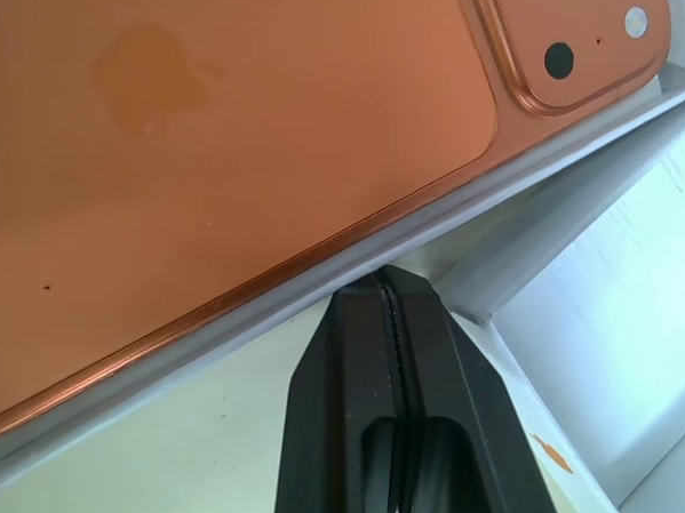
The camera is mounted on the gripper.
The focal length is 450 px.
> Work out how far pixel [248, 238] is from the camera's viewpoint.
About 0.082 m
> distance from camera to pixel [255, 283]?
About 0.083 m
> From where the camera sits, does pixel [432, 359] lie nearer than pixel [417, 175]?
Yes
